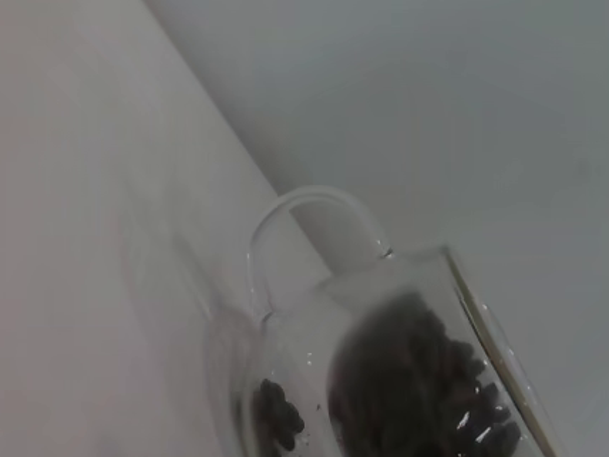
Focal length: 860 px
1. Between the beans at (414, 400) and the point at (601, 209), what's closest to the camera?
The beans at (414, 400)
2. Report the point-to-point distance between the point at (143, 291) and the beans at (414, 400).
3.2 inches
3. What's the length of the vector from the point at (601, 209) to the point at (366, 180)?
5.6 inches
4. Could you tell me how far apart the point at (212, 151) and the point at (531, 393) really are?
12.0 inches
